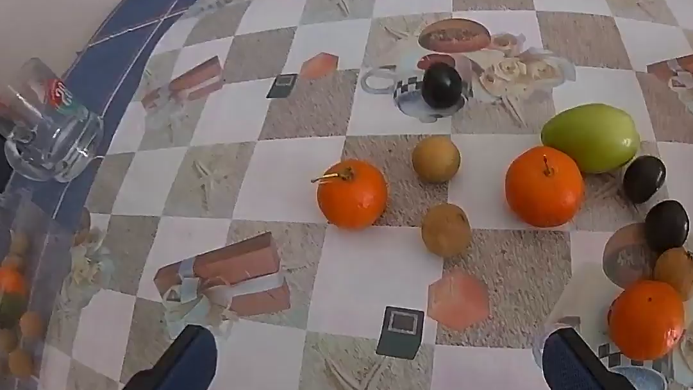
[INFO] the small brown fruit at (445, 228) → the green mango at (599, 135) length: 0.092 metres
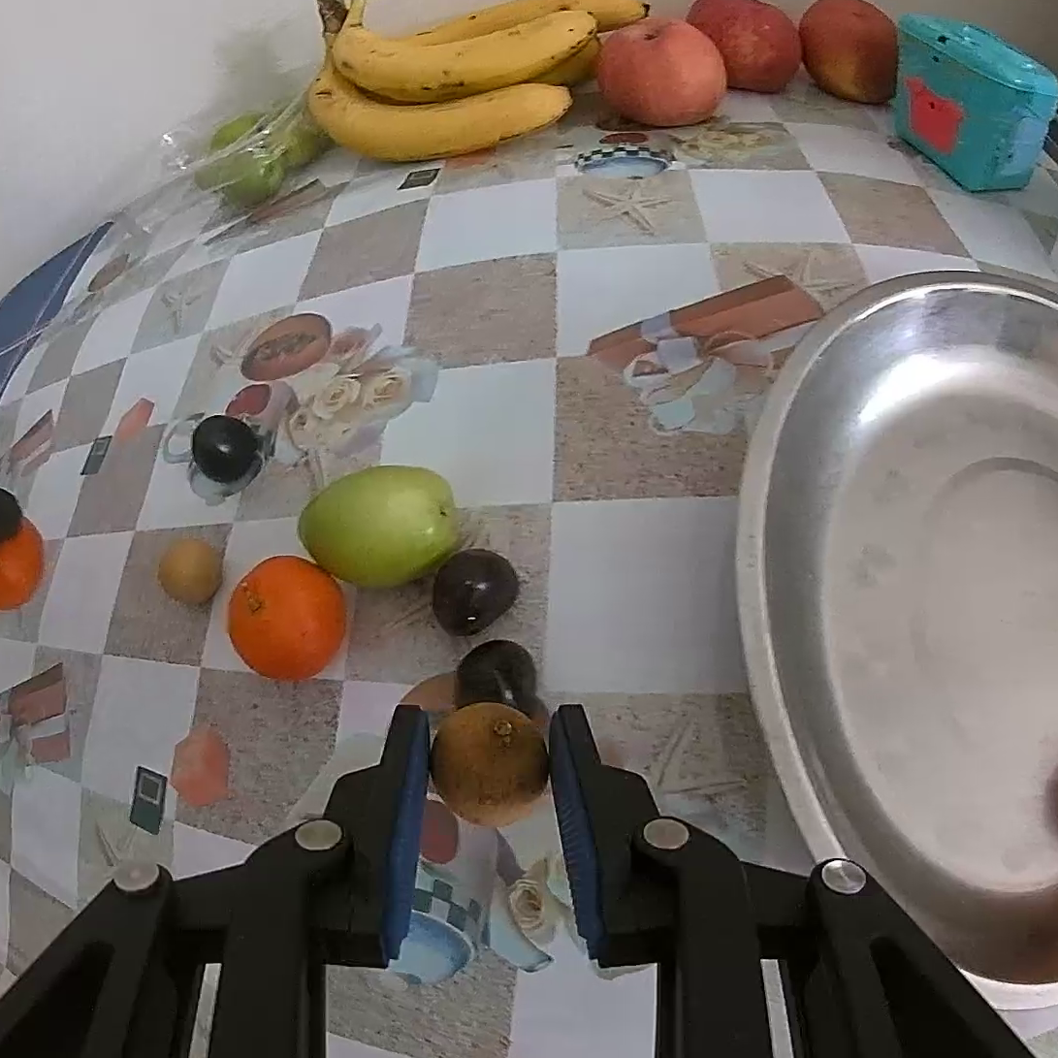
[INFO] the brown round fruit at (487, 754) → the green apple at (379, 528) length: 0.079 metres
